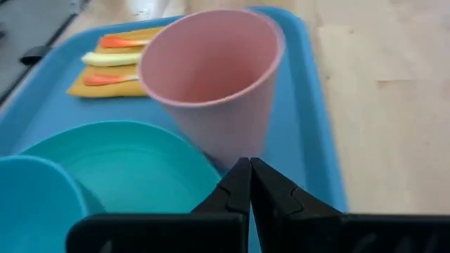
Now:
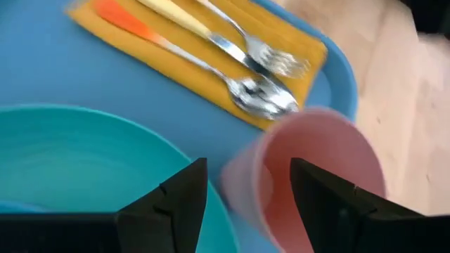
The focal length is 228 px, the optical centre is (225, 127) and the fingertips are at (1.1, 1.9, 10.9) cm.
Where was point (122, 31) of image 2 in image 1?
[102, 86]
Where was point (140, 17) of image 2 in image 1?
[110, 73]
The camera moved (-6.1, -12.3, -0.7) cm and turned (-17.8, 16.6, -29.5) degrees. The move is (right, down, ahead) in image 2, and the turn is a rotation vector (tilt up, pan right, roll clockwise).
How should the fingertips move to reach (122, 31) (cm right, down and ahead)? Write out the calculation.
Same point in image 1: (102, 86)
Lens distortion: small
With the camera's turn undone = (102, 86) rotated by (17.8, -16.6, 29.5) degrees = (44, -119)
Disparity in y = -119 - 31 = -150 px
Pixels from centre = -119 - 127 = -246 px
Depth = (focal length * move down - pixels from centre * move ahead) / disparity = (228 * (-12.3) - (-246) * (-0.7)) / (-150) = (-2804.4 - 172.2) / (-150) = -2976.6 / (-150) = 19.8 cm
Right of the camera = (x - centre x) * depth / focal length = (122 - 225) * 19.8 / 228 = -8.9 cm
Down from the camera = (y - centre y) * depth / focal length = (31 - 127) * 19.8 / 228 = -8.3 cm
From the fingertips = (right, down, depth) - fingertips = (-8.9, -8.3, 19.8) - (1.1, 1.9, 10.9) = (-10.0, -10.2, 8.9) cm
Is that point where the fingertips would close? no
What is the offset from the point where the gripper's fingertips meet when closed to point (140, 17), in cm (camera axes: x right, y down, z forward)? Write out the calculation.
Same point in image 1: (110, 73)
Lens distortion: small
With the camera's turn undone = (110, 73) rotated by (17.8, -16.6, 29.5) degrees = (63, -130)
Disparity in y = -130 - 17 = -147 px
Pixels from centre = -130 - 127 = -257 px
Depth = (focal length * move down - pixels from centre * move ahead) / disparity = (228 * (-12.3) - (-257) * (-0.7)) / (-147) = (-2804.4 - 179.9) / (-147) = -2984.3 / (-147) = 20.3 cm
Right of the camera = (x - centre x) * depth / focal length = (140 - 225) * 20.3 / 228 = -7.6 cm
Down from the camera = (y - centre y) * depth / focal length = (17 - 127) * 20.3 / 228 = -9.8 cm
From the fingertips = (right, down, depth) - fingertips = (-7.6, -9.8, 20.3) - (1.1, 1.9, 10.9) = (-8.7, -11.7, 9.4) cm
Is that point where the fingertips would close? no
